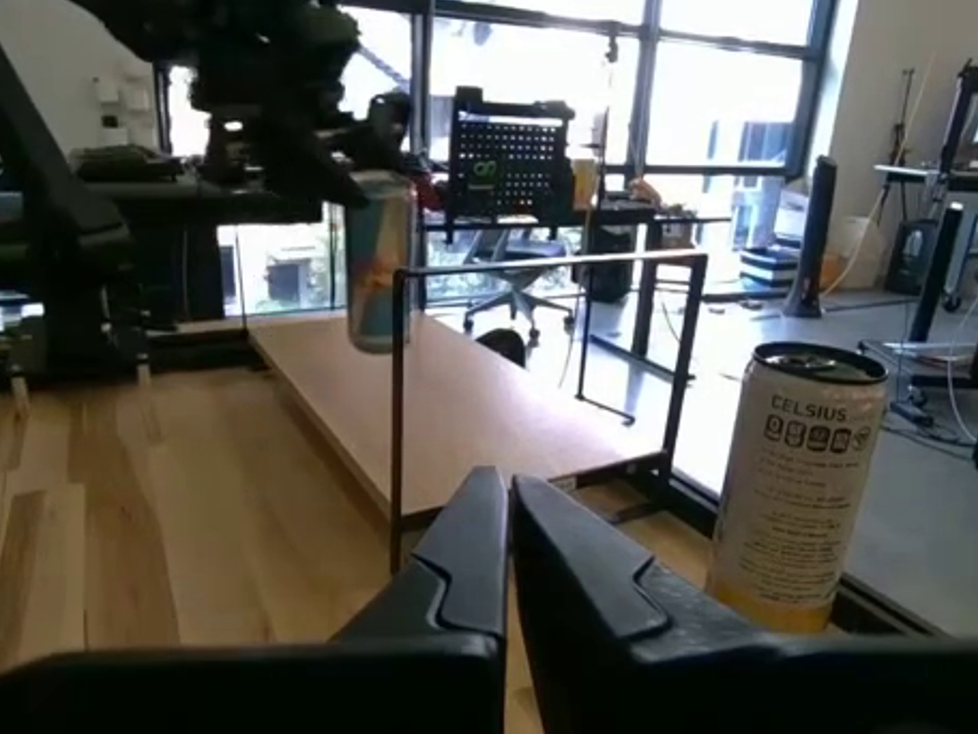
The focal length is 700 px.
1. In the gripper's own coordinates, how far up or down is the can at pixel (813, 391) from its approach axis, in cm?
down: 4.7cm
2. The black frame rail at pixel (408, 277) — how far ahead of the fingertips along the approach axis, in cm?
23.6cm
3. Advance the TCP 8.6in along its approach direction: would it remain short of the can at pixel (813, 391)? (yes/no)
no
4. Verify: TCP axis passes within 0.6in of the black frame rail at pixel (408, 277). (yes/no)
no
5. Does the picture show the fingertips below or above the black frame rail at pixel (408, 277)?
below
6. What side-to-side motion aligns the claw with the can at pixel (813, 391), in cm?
right: 13.4cm
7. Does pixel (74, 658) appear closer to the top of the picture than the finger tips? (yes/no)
no
